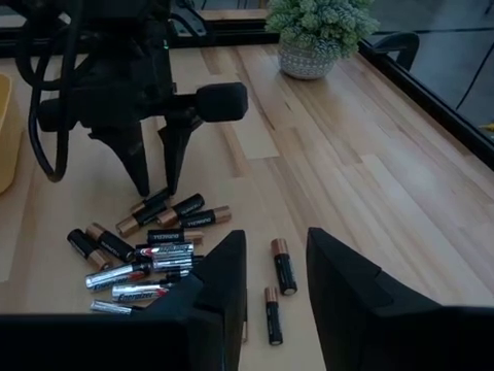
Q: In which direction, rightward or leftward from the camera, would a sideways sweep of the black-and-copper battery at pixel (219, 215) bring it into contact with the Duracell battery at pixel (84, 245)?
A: Leftward.
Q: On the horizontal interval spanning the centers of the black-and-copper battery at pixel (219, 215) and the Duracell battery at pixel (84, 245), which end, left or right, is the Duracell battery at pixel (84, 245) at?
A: Left.
